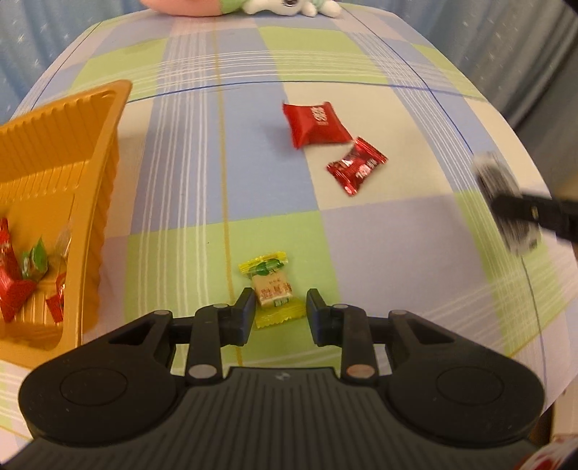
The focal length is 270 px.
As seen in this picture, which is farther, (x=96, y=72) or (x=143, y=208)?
(x=96, y=72)

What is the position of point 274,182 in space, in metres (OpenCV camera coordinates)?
(-0.006, -0.037, 0.214)

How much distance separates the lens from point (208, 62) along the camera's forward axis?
11.41 inches

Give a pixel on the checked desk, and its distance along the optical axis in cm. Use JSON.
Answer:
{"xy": [361, 253], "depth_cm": 19.2}

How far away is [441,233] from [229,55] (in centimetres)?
32.8

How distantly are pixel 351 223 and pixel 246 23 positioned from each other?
0.395 meters

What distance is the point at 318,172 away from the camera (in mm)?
222

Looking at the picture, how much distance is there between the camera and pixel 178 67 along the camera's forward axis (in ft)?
0.925

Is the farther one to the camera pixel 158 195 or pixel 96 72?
pixel 96 72

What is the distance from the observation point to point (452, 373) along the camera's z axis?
2.01 inches

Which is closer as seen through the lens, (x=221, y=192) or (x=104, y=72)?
(x=221, y=192)

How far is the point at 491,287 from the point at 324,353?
168mm

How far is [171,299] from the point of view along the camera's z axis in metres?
0.166

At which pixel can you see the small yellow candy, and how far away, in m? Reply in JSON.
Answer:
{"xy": [272, 291], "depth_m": 0.162}

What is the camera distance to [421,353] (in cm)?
6.3

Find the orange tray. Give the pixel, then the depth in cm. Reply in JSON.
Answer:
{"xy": [98, 188], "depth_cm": 12.6}

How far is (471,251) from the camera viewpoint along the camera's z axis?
20.1cm

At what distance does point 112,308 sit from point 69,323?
68 mm

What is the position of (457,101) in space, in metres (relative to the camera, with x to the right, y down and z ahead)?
(0.270, -0.195, 0.312)

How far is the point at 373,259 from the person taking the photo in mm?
191
